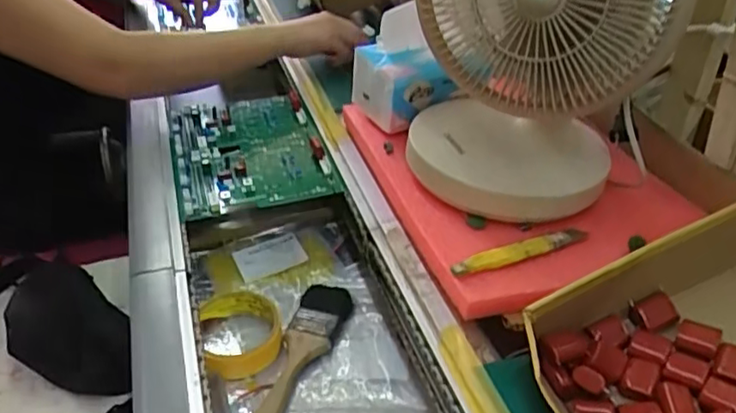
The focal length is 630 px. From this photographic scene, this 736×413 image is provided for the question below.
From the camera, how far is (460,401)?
0.463m

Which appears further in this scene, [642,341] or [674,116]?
[674,116]

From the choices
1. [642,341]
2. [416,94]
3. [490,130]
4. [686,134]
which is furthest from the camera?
[686,134]

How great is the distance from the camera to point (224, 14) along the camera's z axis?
100.6cm

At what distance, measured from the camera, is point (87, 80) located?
28.28 inches

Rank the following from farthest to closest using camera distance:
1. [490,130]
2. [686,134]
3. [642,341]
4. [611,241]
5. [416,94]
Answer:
[686,134] → [416,94] → [490,130] → [611,241] → [642,341]

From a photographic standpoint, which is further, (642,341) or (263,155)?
(263,155)

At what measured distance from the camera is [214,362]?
0.564 m

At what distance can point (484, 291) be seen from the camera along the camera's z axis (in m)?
0.491

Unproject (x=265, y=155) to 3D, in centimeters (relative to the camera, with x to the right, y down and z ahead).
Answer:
(-11.9, -5.9, 73.2)

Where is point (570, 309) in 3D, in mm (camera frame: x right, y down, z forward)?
(146, 75, 455)

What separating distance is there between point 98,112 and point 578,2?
1.805 feet

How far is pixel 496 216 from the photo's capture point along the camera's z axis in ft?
1.853

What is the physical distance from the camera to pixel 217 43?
714 millimetres

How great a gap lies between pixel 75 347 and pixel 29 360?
3.81 inches

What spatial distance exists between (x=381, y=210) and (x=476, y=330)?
6.56 inches

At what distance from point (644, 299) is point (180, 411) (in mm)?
361

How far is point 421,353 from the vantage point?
50.7cm

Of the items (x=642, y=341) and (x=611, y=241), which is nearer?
(x=642, y=341)

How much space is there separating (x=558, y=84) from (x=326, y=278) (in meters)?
0.310

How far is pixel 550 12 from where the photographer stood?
19.64 inches

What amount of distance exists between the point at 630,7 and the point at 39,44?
1.910 ft

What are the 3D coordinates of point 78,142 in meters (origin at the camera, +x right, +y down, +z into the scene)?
(-0.354, -0.078, 0.771)
